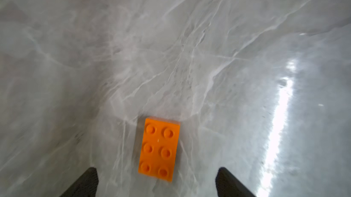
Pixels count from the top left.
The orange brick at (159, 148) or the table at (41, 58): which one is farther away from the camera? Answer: the table
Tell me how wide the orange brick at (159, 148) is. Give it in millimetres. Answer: 32 millimetres
